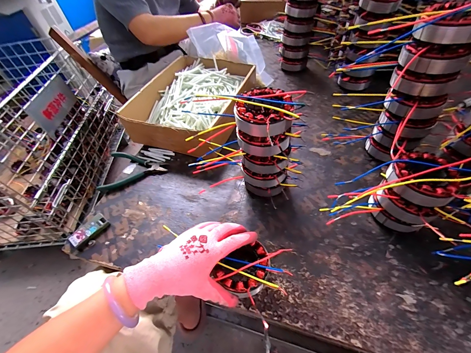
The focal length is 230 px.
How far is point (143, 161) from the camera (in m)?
0.523
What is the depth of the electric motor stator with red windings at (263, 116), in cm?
34.1
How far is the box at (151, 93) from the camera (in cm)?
61.6
